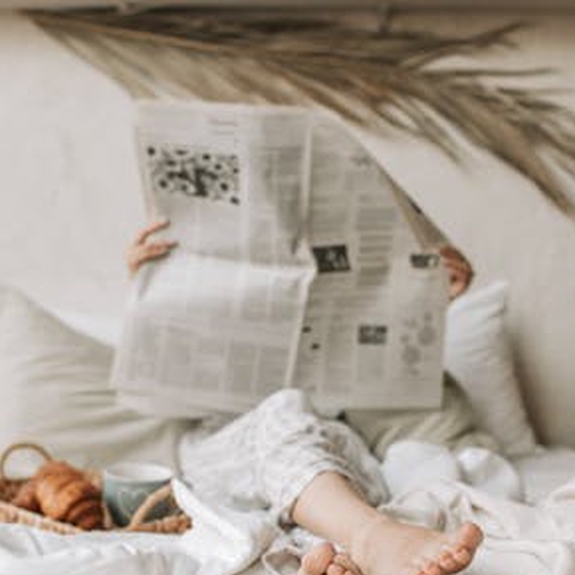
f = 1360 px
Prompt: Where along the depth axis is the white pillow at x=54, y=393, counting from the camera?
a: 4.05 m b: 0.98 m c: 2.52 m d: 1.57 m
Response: c

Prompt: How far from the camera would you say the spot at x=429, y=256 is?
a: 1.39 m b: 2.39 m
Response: b

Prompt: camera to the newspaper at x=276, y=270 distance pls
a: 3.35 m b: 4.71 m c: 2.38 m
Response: c

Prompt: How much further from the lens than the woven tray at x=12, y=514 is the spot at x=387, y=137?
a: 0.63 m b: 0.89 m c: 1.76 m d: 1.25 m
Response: b

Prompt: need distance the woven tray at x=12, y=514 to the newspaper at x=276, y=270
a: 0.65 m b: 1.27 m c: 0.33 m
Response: a

